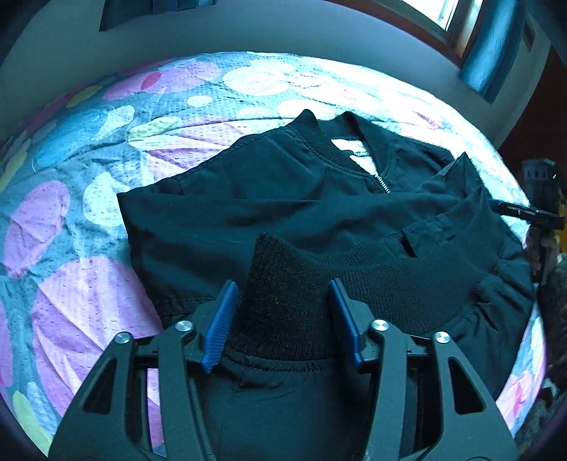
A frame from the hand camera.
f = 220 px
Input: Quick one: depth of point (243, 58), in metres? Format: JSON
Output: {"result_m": 0.343}
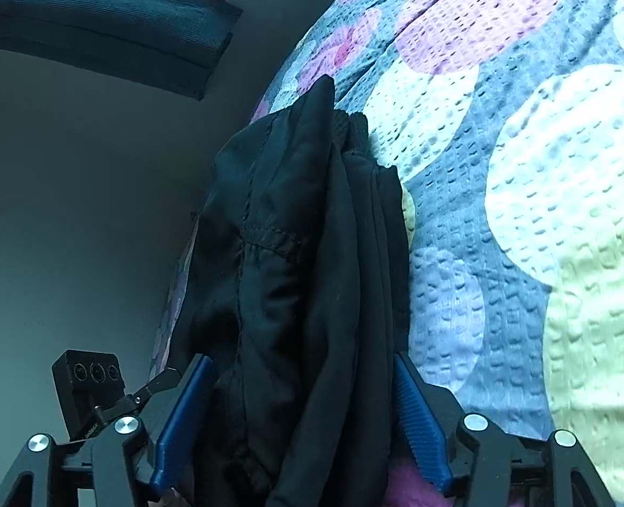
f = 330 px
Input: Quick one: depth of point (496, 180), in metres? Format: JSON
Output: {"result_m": 0.114}
